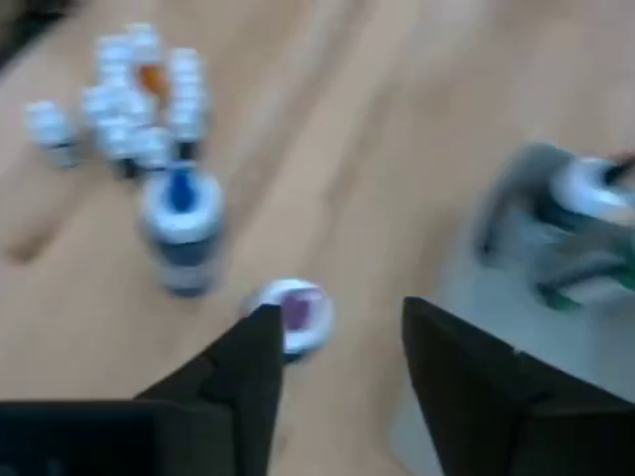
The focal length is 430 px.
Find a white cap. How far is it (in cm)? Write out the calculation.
Pixel: (50, 127)
Edge pixels: (44, 100), (54, 144)
Size in pixels = √((54 − 44)² + (144 − 100)²) = 45 px
Physical size ≈ 2.4 cm
Distance = focal length × physical size ÷ size in pixels = 430 × 2.4 ÷ 45 = 22.9 cm
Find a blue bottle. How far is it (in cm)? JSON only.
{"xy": [183, 193], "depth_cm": 15.9}
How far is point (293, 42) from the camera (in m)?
0.333
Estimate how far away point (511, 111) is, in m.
0.358
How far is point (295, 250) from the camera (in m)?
0.272
